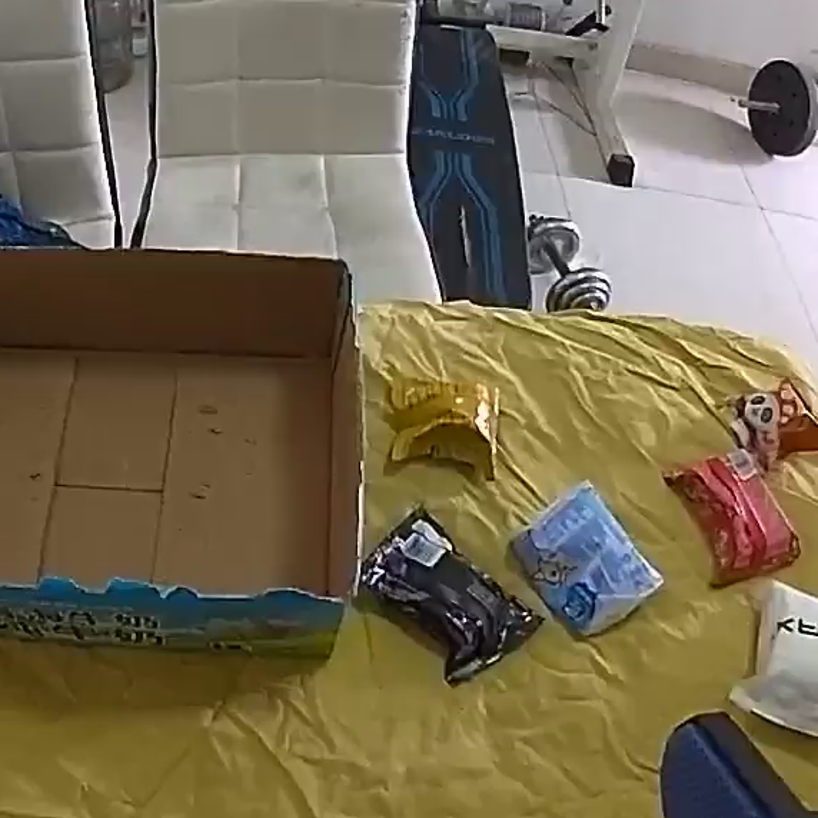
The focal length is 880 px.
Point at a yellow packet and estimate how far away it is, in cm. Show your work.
Position in the image: (438, 415)
Edge pixels: (391, 425), (496, 431)
Size in the image = √((496 − 391)² + (431 − 425)²) = 105 px
Physical size ≈ 8.0 cm
Distance = focal length × physical size / size in the image = 880 × 8.0 / 105 = 67.0 cm
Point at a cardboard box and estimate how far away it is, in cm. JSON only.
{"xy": [96, 448], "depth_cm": 64.2}
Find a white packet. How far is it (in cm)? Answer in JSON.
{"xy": [811, 679], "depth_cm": 52.5}
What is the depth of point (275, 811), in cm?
51.3
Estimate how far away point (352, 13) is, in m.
1.17
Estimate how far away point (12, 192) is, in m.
1.21
